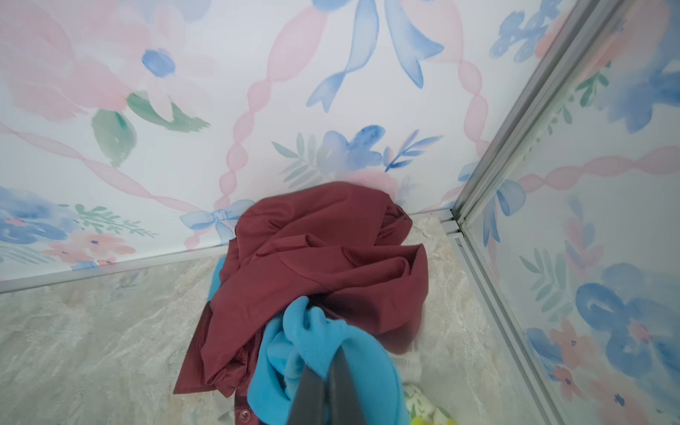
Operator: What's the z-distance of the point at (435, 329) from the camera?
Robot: approximately 0.427 m
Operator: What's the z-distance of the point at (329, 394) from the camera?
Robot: approximately 0.071 m
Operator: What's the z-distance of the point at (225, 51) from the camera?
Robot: approximately 0.262 m
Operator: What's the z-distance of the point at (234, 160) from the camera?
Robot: approximately 0.370 m
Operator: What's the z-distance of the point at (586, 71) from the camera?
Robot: approximately 0.325 m
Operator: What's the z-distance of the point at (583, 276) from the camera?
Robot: approximately 0.361 m
